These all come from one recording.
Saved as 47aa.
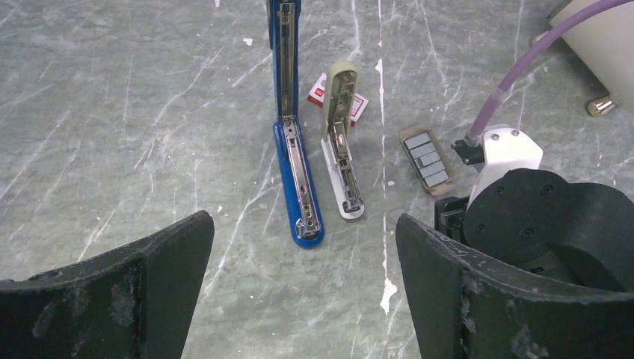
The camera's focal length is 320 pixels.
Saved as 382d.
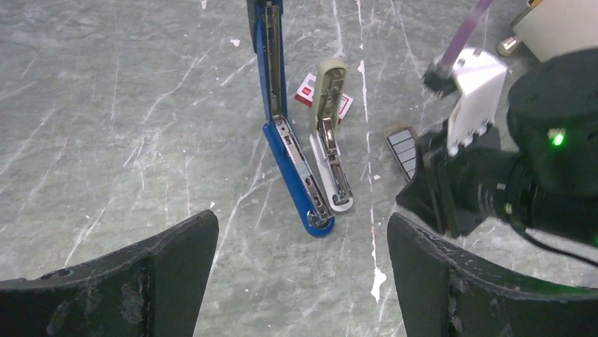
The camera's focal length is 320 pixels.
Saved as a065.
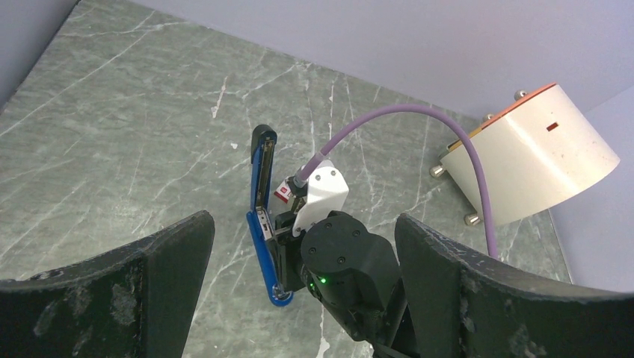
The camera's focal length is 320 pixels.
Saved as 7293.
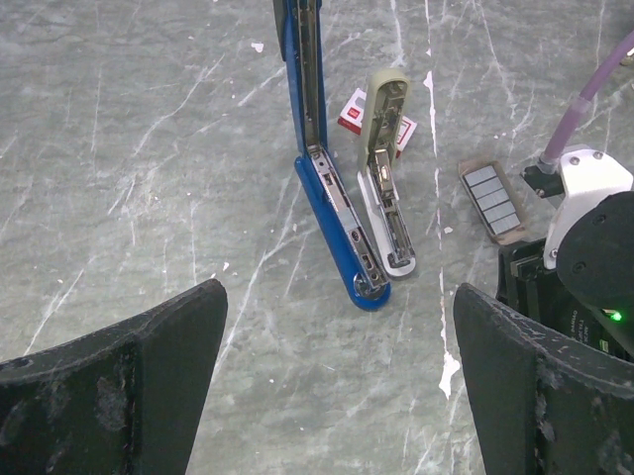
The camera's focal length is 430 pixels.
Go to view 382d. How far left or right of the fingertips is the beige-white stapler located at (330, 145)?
2.4 cm to the right, approximately.
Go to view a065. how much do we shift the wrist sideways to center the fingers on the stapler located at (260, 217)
Looks like 8.0 cm to the left.
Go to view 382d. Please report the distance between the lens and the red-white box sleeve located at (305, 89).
It's about 41.3 cm away.
